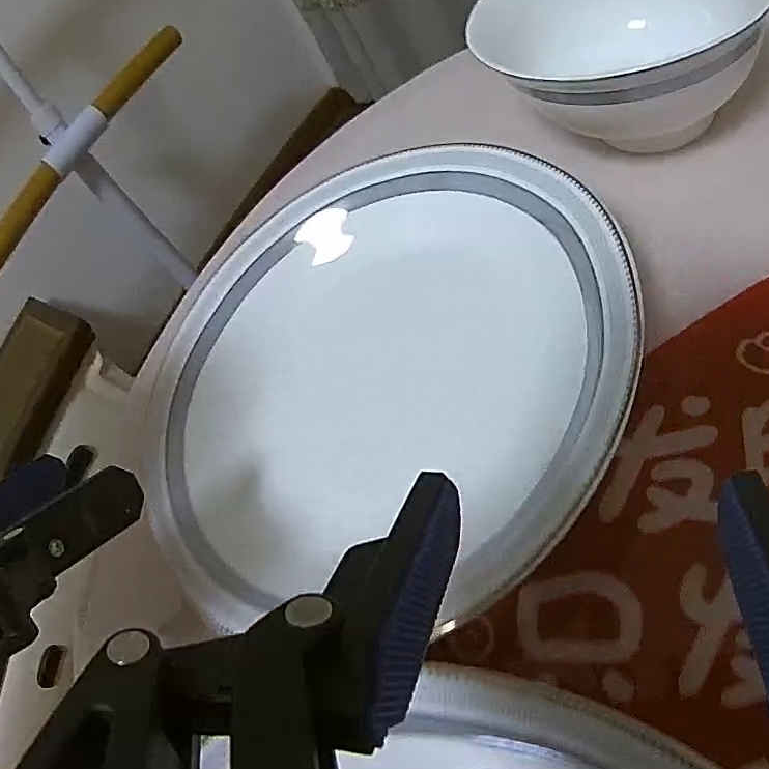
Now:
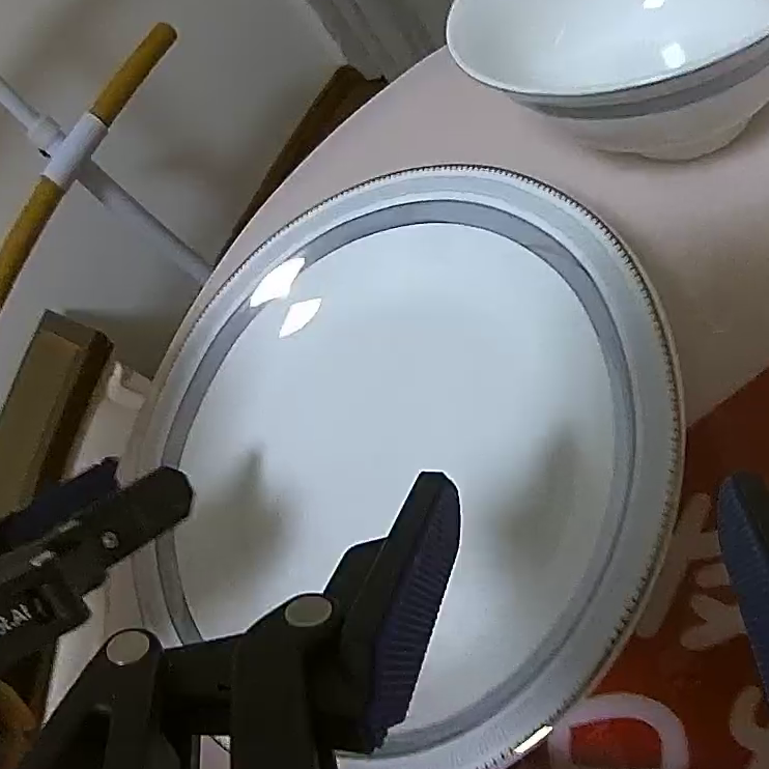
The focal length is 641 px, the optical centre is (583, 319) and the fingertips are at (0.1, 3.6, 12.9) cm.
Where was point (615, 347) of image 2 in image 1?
[593, 292]
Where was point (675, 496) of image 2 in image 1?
[629, 406]
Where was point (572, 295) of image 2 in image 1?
[560, 251]
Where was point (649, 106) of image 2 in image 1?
[633, 94]
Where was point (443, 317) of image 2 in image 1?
[443, 267]
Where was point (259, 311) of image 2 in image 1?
[272, 267]
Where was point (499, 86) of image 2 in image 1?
[510, 74]
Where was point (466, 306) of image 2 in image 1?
[465, 257]
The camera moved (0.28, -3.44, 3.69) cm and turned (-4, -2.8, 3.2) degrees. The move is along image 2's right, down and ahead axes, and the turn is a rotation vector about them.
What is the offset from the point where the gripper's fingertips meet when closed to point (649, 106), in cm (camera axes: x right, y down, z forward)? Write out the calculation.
Match in image 1: (633, 94)
Lens distortion: small
Corrected for the turn = (633, 94) rotated by (4, 2.8, -3.2) degrees = (652, 38)
Parallax in y = 38 − 106 = -68 px
Pixels from centre = 38 − 319 = -281 px
Depth = (focal length × move down − pixels from centre × move ahead) ÷ parallax = (641 × (-3.44) − (-281) × 3.69) ÷ (-68) = (-2205.04 − (-1036.89)) ÷ (-68) = -1168.15 ÷ (-68) = 17.2 cm
Right of the camera ≈ 1.8 cm
Down from the camera ≈ -6.0 cm
Offset = (right, down, depth) − fingertips = (1.8, -6.0, 17.2) − (0.1, 3.6, 12.9) = (1.7, -9.6, 4.3) cm
Between the fingers? no
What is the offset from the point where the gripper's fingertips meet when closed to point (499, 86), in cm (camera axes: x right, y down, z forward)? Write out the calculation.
Match in image 1: (510, 74)
Lens distortion: too large to triangulate
Depth ≈ 16.7 cm
Right of the camera ≈ -2.3 cm
Down from the camera ≈ -6.4 cm
Offset = (right, down, depth) − fingertips = (-2.3, -6.4, 16.7) − (0.1, 3.6, 12.9) = (-2.4, -10.0, 3.8) cm
Between the fingers? no
